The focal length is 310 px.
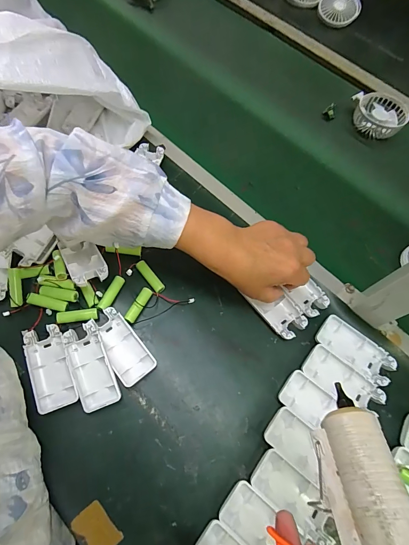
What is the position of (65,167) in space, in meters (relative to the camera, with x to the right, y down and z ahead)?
(-0.127, -0.095, 0.272)

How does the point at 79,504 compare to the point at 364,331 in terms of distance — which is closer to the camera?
the point at 79,504

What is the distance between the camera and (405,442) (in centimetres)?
35.3

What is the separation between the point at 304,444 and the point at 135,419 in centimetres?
19.2

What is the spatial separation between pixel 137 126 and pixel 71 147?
0.243 metres

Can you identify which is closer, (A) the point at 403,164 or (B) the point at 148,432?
(B) the point at 148,432

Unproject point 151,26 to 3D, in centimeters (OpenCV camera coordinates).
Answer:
(-12.0, -53.7, 68.3)

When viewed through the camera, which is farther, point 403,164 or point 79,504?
point 403,164

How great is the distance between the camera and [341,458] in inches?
8.48

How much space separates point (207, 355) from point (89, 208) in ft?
0.732

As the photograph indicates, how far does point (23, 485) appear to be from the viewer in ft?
0.799

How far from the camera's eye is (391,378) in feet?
1.287

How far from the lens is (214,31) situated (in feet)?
2.176

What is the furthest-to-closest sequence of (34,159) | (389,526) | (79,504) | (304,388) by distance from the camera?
(304,388) > (79,504) > (34,159) > (389,526)

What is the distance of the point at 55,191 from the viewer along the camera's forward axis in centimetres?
27.6

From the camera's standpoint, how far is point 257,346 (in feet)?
1.289

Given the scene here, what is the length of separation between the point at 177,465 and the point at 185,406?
61mm

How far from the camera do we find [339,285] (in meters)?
0.444

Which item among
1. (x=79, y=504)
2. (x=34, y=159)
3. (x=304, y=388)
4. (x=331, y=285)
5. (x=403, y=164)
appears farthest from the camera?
(x=403, y=164)

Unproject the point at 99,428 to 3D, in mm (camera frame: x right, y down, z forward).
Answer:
(-118, 177, 329)

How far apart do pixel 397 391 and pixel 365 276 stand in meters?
0.161

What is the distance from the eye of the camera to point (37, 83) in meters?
0.359

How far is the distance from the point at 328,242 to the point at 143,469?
0.407 metres
